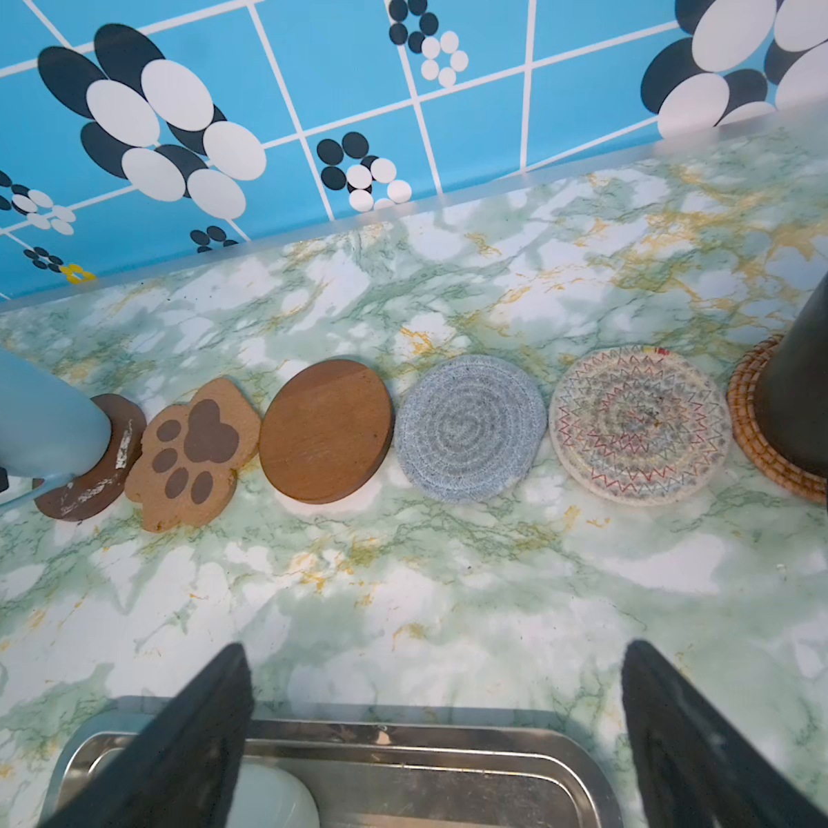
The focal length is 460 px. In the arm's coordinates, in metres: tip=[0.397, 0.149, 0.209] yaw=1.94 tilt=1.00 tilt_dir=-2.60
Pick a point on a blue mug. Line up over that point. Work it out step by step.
Blue mug: at (22, 422)
Where the gripper would land: (513, 679)
Offset right in the picture ≈ -0.333 m
Offset up in the picture ≈ 0.147 m
Picture right, in the arm's axes = (cos(yaw), sin(yaw)) = (cos(1.94), sin(1.94)) = (-0.361, 0.933)
Picture up, in the arm's axes = (-sin(yaw), cos(yaw)) = (-0.933, -0.361)
Move = offset right × picture right + offset up × picture up = -0.333 × (-0.361, 0.933) + 0.147 × (-0.933, -0.361) = (-0.017, -0.364) m
Target = tip + move = (0.397, 0.149) + (-0.017, -0.364) = (0.380, -0.215) m
Length of the move = √((-0.017)² + (-0.364)²) = 0.364 m
Lined up before the move (within 0.02 m)? 0.364 ≥ 0.02, so no
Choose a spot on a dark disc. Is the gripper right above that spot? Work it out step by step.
Dark disc: at (93, 473)
Where the gripper would land: (513, 679)
Offset right in the picture ≈ -0.348 m
Offset up in the picture ≈ 0.141 m
Picture right, in the arm's axes = (cos(yaw), sin(yaw)) = (cos(1.94), sin(1.94)) = (-0.361, 0.933)
Picture up, in the arm's axes = (-sin(yaw), cos(yaw)) = (-0.933, -0.361)
Move = offset right × picture right + offset up × picture up = -0.348 × (-0.361, 0.933) + 0.141 × (-0.933, -0.361) = (-0.006, -0.376) m
Target = tip + move = (0.397, 0.149) + (-0.006, -0.376) = (0.391, -0.227) m
Length of the move = √((-0.006)² + (-0.376)²) = 0.376 m
Lined up (within 0.02 m)? 0.376 ≥ 0.02, so no
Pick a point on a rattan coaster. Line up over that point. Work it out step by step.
Rattan coaster: at (745, 401)
Where the gripper would land: (513, 679)
Offset right in the picture ≈ 0.154 m
Offset up in the picture ≈ 0.142 m
Picture right, in the arm's axes = (cos(yaw), sin(yaw)) = (cos(1.94), sin(1.94)) = (-0.361, 0.933)
Picture up, in the arm's axes = (-sin(yaw), cos(yaw)) = (-0.933, -0.361)
Move = offset right × picture right + offset up × picture up = 0.154 × (-0.361, 0.933) + 0.142 × (-0.933, -0.361) = (-0.188, 0.092) m
Target = tip + move = (0.397, 0.149) + (-0.188, 0.092) = (0.209, 0.241) m
Length of the move = √((-0.188)² + 0.092²) = 0.209 m
Lined up before the move (within 0.02 m)? 0.209 ≥ 0.02, so no
